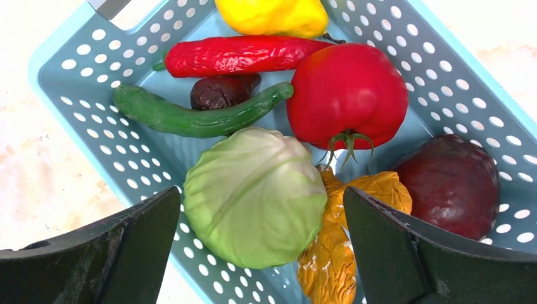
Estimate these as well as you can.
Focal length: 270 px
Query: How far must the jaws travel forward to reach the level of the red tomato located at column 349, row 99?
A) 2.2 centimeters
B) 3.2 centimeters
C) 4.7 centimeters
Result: C) 4.7 centimeters
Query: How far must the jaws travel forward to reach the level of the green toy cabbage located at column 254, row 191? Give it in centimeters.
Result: 0.6 centimeters
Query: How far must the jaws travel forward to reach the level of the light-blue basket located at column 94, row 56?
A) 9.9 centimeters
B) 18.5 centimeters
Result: A) 9.9 centimeters
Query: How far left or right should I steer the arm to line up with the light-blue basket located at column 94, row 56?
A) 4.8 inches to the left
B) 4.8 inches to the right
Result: A) 4.8 inches to the left
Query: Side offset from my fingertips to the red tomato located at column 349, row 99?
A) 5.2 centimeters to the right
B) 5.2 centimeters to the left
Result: A) 5.2 centimeters to the right
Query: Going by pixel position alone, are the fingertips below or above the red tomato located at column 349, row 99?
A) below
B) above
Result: A) below
